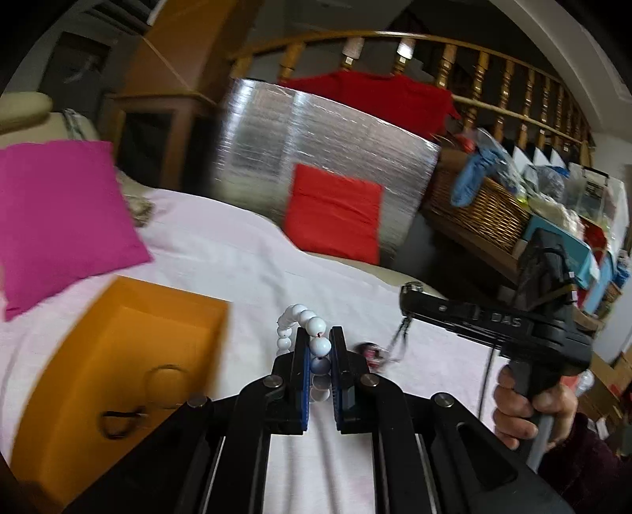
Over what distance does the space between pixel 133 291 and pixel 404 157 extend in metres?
1.118

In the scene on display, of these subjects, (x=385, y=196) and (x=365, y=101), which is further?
(x=385, y=196)

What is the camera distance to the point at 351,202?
0.969 m

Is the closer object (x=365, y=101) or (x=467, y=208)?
(x=467, y=208)

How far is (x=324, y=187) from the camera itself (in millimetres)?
960

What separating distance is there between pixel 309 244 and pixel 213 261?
0.394m

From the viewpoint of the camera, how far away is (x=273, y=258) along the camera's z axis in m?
0.600

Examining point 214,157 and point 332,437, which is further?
point 214,157

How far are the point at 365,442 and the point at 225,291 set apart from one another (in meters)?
0.356

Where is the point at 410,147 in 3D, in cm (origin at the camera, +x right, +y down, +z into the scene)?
(43.9, -57.4, 95.3)

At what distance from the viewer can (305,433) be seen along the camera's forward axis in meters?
0.239

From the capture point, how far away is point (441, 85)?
879mm

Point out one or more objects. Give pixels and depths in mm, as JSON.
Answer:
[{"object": "open orange box", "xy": [119, 356], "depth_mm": 228}, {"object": "pale pink sheet", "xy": [221, 253], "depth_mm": 574}]

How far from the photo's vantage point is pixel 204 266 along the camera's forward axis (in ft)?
1.705

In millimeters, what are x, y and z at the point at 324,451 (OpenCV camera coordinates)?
(10, 205, 221)

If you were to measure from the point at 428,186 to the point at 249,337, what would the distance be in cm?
107.1

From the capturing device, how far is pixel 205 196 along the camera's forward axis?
3.310ft

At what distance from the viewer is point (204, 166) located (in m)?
0.945
